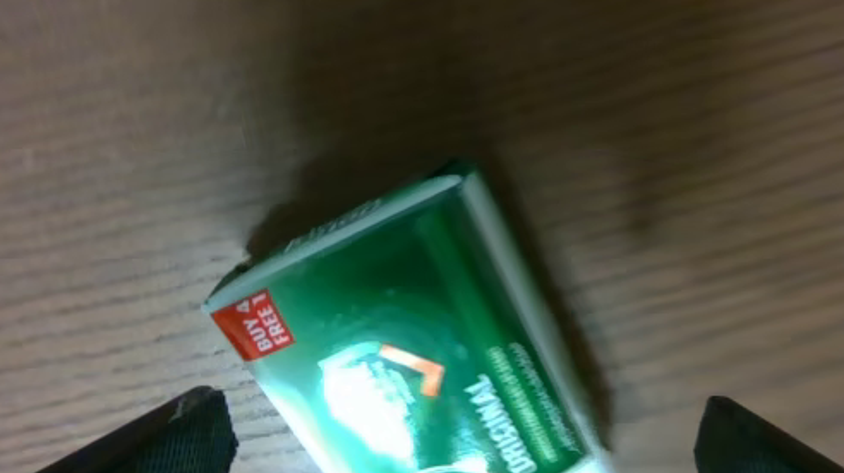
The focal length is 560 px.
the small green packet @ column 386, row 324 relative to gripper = 1.2 cm left / 1.7 cm up / 0.9 cm forward
